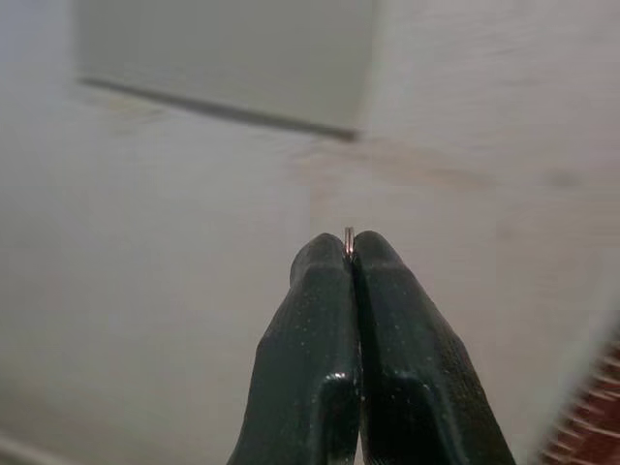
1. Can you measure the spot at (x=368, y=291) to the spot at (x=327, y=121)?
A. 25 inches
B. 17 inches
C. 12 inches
C.
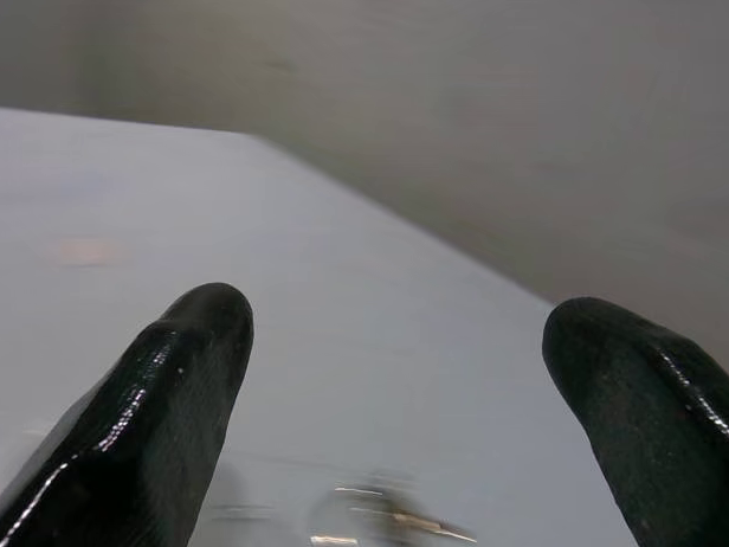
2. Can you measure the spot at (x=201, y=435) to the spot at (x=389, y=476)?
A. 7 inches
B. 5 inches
A.
